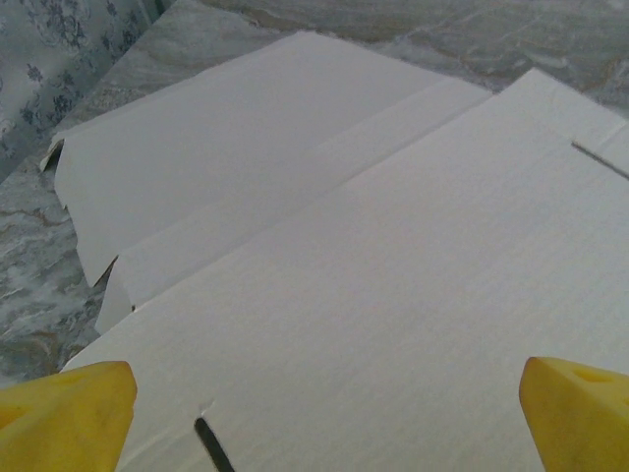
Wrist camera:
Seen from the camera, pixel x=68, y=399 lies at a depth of 7 cm.
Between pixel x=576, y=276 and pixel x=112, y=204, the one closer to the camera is pixel x=576, y=276.
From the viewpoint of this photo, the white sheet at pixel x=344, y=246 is 15 cm away.
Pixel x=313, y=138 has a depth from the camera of 24 cm.
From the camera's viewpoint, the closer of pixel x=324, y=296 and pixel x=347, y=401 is pixel x=347, y=401.
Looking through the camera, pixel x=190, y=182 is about 23 cm away.
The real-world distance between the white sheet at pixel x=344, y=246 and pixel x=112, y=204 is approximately 14 cm.
